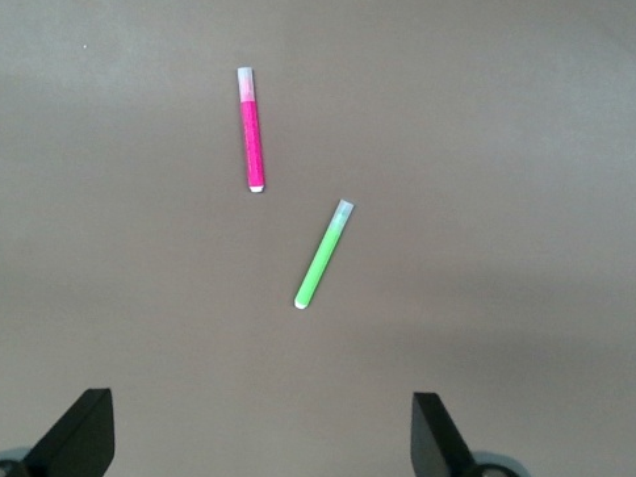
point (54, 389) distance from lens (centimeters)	60.0
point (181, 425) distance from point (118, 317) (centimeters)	15.2
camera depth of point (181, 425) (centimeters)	61.3
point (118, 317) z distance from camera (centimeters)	58.4
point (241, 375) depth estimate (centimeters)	60.2
